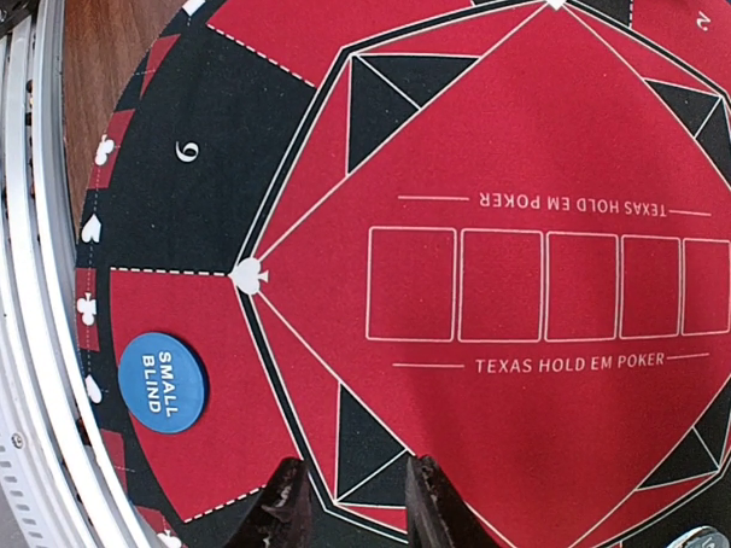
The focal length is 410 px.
> Along the gripper's pointing direction, would the small blind button lie beyond a 3 centimeters advance? Return a boolean.
true
> Looking at the gripper, is the small blind button off to its left or its right? Tell me briefly.
Left, no doubt.
